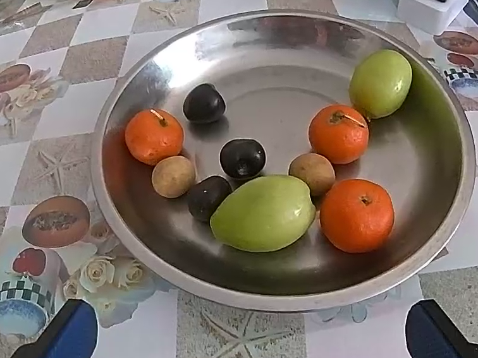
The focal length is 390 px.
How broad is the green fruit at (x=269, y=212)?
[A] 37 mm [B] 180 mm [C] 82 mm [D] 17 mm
A

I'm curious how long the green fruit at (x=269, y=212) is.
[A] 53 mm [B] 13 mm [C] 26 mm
A

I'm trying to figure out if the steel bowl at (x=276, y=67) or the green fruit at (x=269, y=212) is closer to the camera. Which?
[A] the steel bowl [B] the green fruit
B

